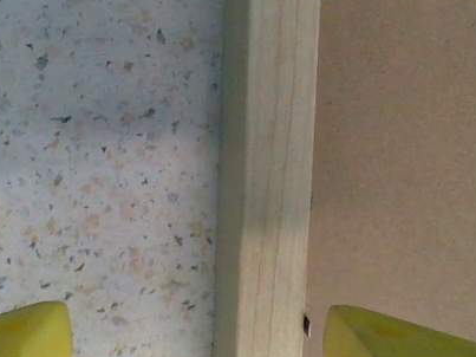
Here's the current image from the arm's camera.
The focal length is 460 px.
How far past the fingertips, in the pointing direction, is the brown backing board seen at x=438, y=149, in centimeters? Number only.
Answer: 5.4
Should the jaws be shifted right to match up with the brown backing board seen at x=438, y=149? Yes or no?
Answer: yes
